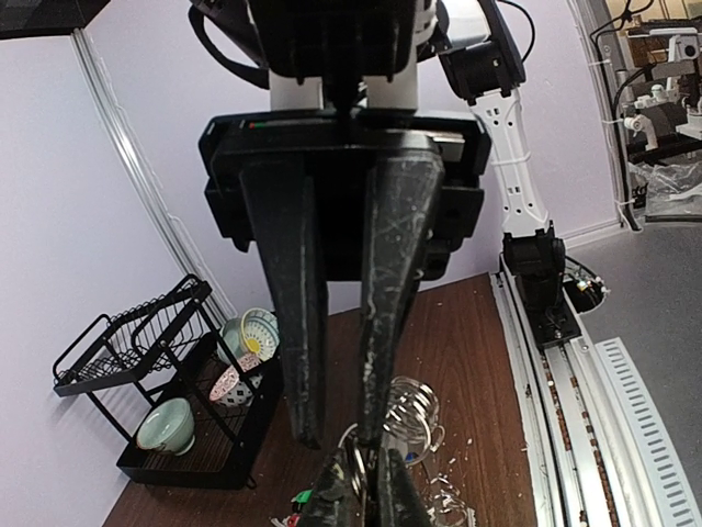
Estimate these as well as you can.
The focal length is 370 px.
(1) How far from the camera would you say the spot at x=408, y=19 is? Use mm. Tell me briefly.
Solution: The depth of the spot at x=408, y=19 is 65 mm.
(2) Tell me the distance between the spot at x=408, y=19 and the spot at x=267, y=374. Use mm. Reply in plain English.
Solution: Straight-line distance, the spot at x=408, y=19 to the spot at x=267, y=374: 592 mm.
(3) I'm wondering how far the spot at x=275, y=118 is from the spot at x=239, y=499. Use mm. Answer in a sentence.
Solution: In the real scene, the spot at x=239, y=499 and the spot at x=275, y=118 are separated by 519 mm, point to point.
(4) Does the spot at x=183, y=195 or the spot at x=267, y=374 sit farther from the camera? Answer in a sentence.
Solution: For the spot at x=183, y=195 versus the spot at x=267, y=374, the deeper object is the spot at x=183, y=195.
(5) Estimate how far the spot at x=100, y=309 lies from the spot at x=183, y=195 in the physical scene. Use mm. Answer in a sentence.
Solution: The direct distance between the spot at x=183, y=195 and the spot at x=100, y=309 works out to 340 mm.
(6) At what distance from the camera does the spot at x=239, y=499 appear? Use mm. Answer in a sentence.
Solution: The distance between the lens and the spot at x=239, y=499 is 443 mm.
